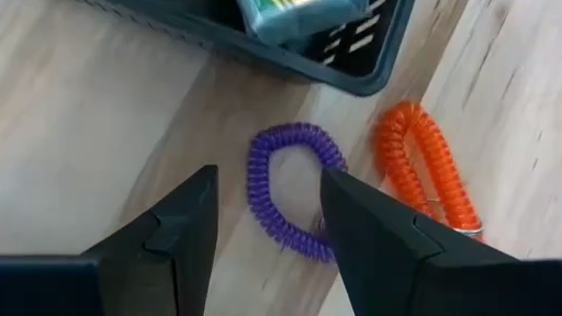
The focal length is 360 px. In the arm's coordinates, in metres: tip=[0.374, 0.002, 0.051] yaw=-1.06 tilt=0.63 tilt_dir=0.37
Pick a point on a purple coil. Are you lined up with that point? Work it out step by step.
Purple coil: at (291, 134)
Where the gripper would land if lowered vertically: (255, 193)
Gap right in the picture ~ 0.014 m
Gap up in the picture ~ 0.023 m
Picture right, in the arm's axes = (cos(yaw), sin(yaw)) = (cos(-1.06), sin(-1.06)) = (0.489, -0.872)
Picture up, in the arm's axes = (-sin(yaw), cos(yaw)) = (0.872, 0.489)
Move = gap right * picture right + gap up * picture up = 0.014 * (0.489, -0.872) + 0.023 * (0.872, 0.489) = (0.027, -0.001) m
Target = tip + move = (0.374, 0.002) + (0.027, -0.001) = (0.401, 0.001) m
Length of the move = sqrt(0.027**2 + (-0.001)**2) = 0.027 m
Lined up (within 0.02 m)? 0.027 >= 0.02, so no
